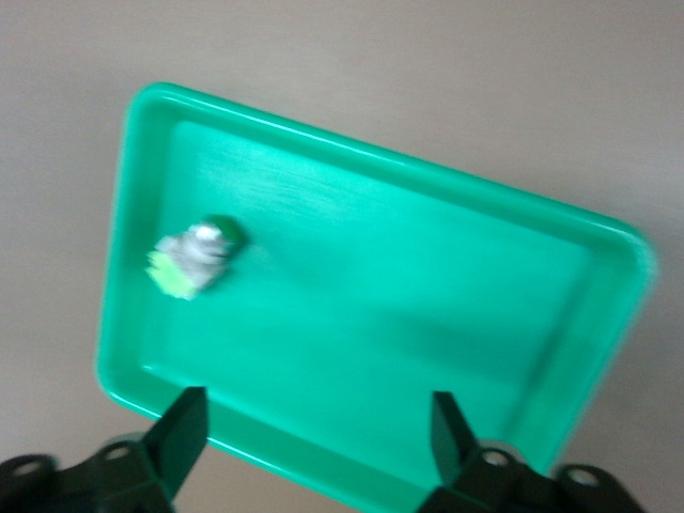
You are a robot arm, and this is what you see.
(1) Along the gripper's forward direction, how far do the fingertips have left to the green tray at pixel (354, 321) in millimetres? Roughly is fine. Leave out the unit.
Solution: 135
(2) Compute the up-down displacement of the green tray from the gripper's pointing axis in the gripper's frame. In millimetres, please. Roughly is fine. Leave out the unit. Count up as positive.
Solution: 7
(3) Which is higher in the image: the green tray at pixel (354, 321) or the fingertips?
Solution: the green tray at pixel (354, 321)
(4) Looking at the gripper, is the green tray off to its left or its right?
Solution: right
